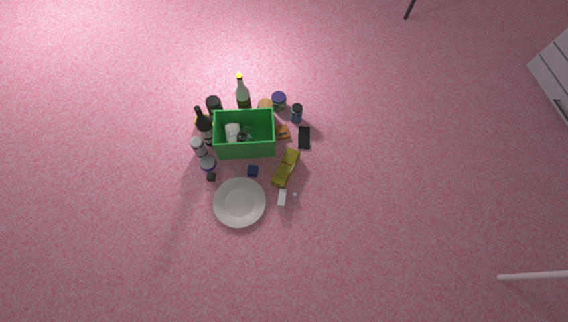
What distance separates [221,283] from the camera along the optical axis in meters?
1.22

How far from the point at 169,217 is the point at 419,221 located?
122.3 centimetres

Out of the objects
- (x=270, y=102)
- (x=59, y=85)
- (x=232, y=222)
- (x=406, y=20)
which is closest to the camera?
(x=232, y=222)

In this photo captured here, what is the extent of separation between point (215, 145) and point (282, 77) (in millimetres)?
677

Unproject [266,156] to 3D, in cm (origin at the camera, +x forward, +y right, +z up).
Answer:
(147.4, -9.1, 2.3)

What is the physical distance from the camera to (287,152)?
55.89 inches

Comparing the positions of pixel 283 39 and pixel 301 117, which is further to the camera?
pixel 283 39

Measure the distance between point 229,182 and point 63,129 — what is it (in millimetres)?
993

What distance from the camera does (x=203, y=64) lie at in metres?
1.75

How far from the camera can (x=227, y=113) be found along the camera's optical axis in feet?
4.66

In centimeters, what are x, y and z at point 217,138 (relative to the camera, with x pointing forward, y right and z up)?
(141.0, -34.1, 11.5)

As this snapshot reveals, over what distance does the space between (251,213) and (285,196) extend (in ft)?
0.60

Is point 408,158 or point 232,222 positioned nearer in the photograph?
point 232,222

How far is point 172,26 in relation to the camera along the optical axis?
1.88 meters

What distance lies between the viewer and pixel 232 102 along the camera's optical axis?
162.8 centimetres

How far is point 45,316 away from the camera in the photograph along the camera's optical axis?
1152 mm

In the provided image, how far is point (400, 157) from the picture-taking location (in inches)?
59.03
